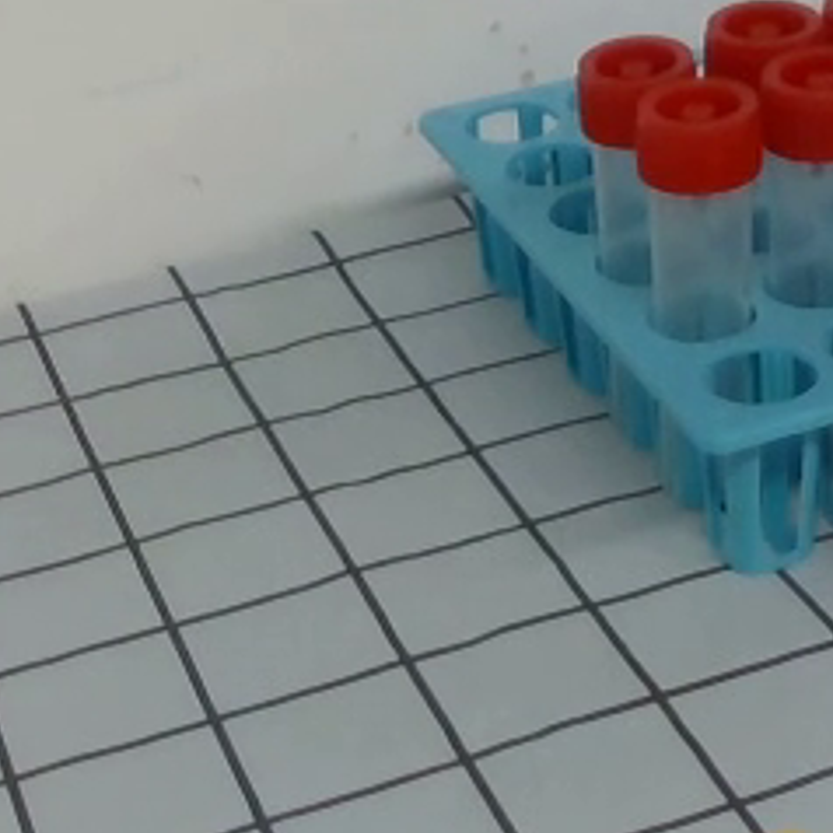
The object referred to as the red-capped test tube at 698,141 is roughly 6.2 cm long.
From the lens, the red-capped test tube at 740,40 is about 52.6 cm away.
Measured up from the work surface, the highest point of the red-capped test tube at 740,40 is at 10.7 cm.
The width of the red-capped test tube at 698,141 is 2.4 cm.
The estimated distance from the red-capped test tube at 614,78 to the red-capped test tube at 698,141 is 4.2 cm.
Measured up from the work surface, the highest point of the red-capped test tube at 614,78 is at 10.5 cm.
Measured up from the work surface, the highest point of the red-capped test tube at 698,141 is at 10.8 cm.
